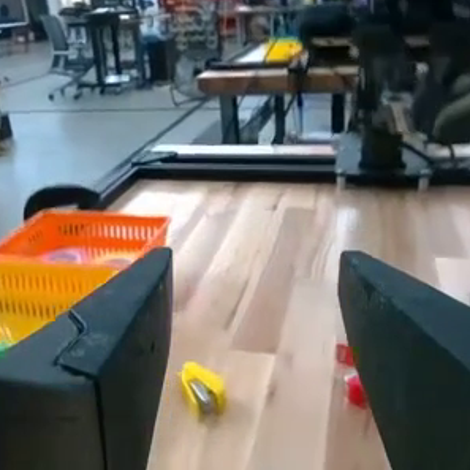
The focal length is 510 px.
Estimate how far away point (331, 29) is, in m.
0.419
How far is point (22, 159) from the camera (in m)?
4.118
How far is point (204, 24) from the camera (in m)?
5.167
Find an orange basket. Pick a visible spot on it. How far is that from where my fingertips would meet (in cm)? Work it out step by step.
Where the fingertips would meet: pixel (258, 282), depth: about 11.0 cm
Orange basket: pixel (100, 235), depth: about 55.0 cm
Forward = object depth - fingertip depth = 55.0 - 11.0 = 44.0 cm
Right of the fingertips: about -12.9 cm
Down from the fingertips: about 2.6 cm
Total distance = sqrt(forward^2 + right^2 + down^2) = sqrt(44.0^2 + (-12.9)^2 + 2.6^2) = 45.9 cm
